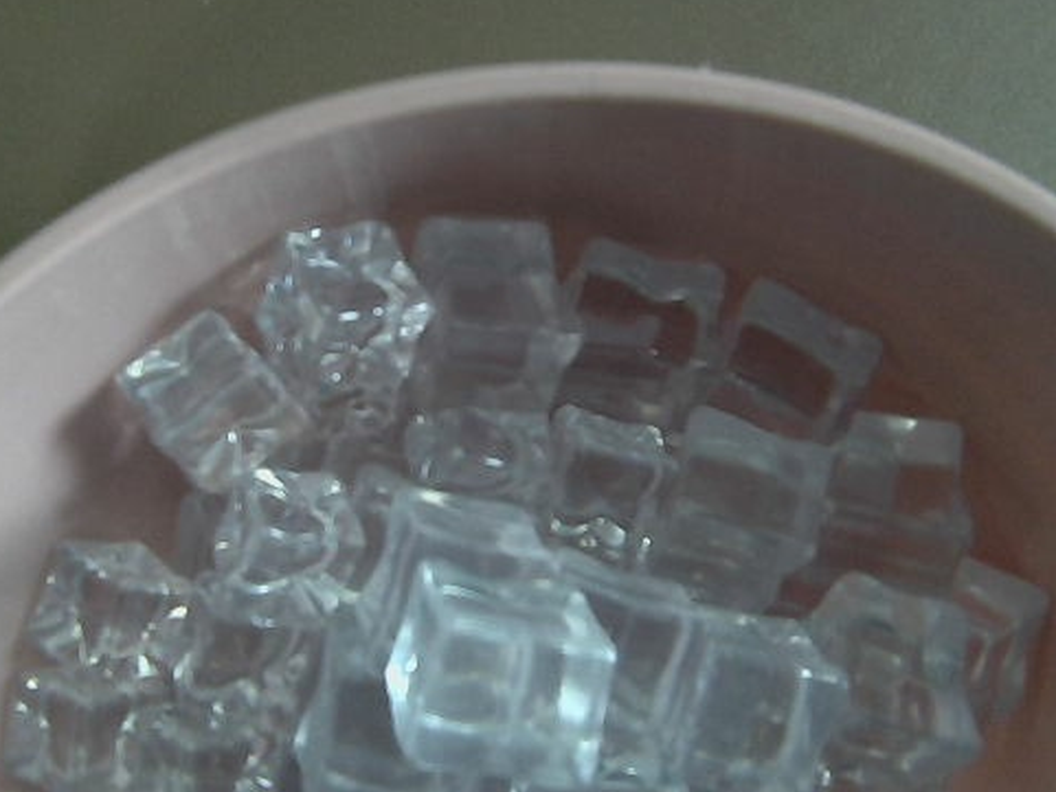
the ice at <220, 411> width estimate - 2.1cm
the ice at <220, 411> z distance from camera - 15.2cm
